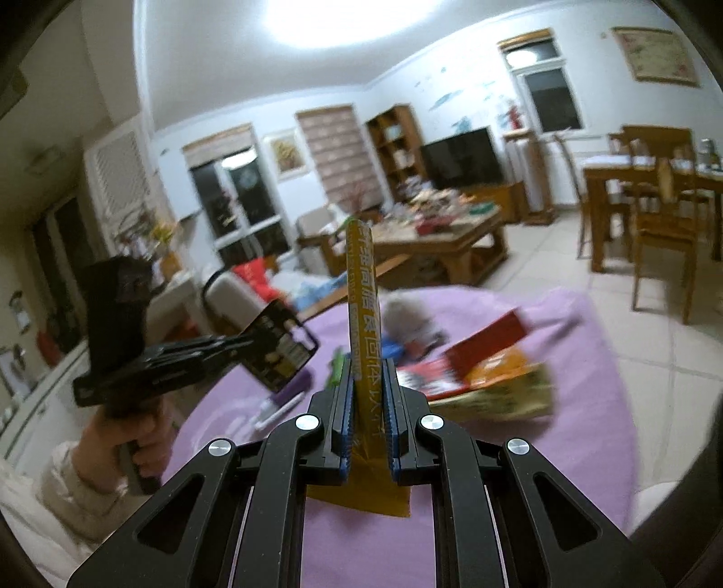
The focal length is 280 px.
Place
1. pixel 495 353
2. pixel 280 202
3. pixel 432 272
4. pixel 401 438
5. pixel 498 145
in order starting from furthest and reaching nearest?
pixel 280 202 → pixel 498 145 → pixel 432 272 → pixel 495 353 → pixel 401 438

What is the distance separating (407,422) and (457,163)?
13.000 ft

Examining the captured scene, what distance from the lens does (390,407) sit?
9.0 centimetres

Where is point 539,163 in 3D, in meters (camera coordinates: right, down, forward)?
(2.027, -1.622, 2.489)

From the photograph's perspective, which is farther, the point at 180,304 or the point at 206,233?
the point at 206,233

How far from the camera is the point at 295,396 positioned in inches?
13.98

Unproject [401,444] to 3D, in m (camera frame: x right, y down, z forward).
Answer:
(0.010, 0.040, 0.072)

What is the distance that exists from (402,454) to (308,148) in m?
4.392

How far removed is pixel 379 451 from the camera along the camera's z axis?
101 millimetres

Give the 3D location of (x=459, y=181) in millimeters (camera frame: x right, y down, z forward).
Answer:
(1307, -1682, 3434)

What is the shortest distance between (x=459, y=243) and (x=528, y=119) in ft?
8.156

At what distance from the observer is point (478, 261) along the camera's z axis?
2.024 meters

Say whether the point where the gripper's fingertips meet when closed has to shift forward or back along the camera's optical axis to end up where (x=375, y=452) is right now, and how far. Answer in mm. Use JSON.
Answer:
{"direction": "back", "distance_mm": 28}

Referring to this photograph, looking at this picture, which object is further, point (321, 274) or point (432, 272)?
point (321, 274)

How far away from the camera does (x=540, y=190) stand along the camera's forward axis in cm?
262.3

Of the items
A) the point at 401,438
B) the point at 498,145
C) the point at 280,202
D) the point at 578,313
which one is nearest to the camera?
the point at 401,438

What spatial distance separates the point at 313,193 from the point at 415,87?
7.739ft

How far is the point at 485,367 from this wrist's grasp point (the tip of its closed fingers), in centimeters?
15.0

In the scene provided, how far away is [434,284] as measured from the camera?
6.787ft

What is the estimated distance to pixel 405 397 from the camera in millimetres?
95

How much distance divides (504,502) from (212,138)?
4.189 m

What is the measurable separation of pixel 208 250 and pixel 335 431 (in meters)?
3.811

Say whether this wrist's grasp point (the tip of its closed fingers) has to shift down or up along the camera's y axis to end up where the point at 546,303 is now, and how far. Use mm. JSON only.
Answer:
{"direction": "up", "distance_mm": 37}

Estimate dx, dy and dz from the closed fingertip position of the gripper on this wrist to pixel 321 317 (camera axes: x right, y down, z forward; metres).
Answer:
(-0.089, -0.008, 0.437)

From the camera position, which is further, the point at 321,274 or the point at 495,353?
the point at 321,274

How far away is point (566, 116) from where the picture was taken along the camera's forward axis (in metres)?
2.109

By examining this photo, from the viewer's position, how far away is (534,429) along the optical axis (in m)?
0.203
